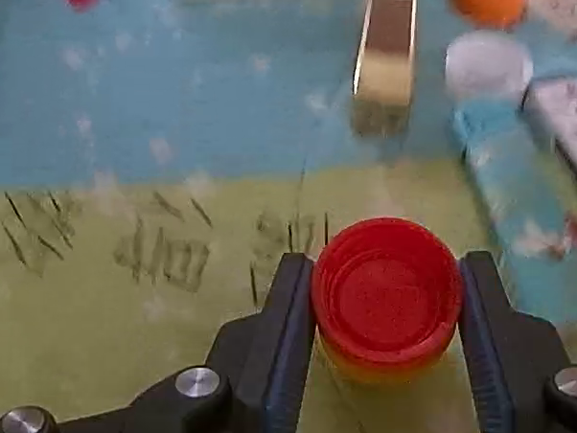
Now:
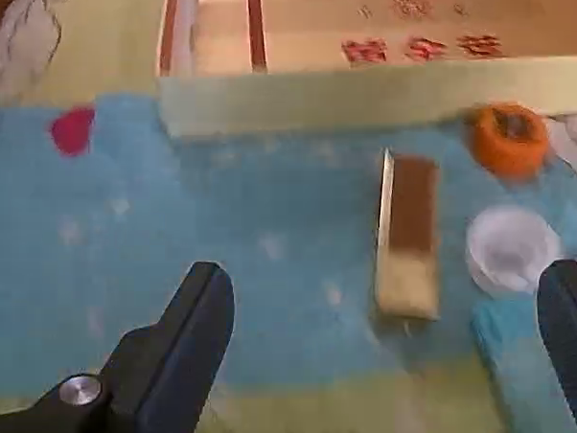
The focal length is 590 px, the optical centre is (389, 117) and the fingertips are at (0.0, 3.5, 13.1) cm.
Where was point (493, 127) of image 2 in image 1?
out of view
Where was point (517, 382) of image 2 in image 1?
[492, 172]
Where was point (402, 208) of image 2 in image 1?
[382, 23]
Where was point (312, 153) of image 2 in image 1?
[305, 5]
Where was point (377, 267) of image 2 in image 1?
[357, 73]
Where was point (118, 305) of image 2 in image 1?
[111, 110]
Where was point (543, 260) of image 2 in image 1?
[521, 79]
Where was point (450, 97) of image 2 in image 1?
out of view
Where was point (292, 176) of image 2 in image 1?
[285, 19]
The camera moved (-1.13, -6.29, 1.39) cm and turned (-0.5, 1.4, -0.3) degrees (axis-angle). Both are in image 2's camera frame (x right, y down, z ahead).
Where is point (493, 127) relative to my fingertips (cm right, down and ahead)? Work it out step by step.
Match in image 1: out of view, so can't triangulate
Depth ≈ 22.6 cm
Right of the camera = (x − centre x) × depth ÷ focal length = (493 − 389) × 22.6 ÷ 590 = 4.0 cm
Down from the camera = (y − centre y) × depth ÷ focal length = (127 − 117) × 22.6 ÷ 590 = 0.4 cm
Offset = (right, down, depth) − fingertips = (4.0, 0.4, 22.6) − (0.0, 3.5, 13.1) = (4.0, -3.1, 9.5) cm
Would the fingertips close on that exact spot? no
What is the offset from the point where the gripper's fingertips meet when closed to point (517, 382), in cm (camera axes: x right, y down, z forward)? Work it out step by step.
Match in image 1: (492, 172)
Lens distortion: too large to triangulate
Depth ≈ 15.6 cm
Right of the camera ≈ 3.7 cm
Down from the camera ≈ 7.7 cm
Offset = (right, down, depth) − fingertips = (3.7, 7.7, 15.6) − (0.0, 3.5, 13.1) = (3.7, 4.2, 2.5) cm
Would the fingertips close on that exact spot? no
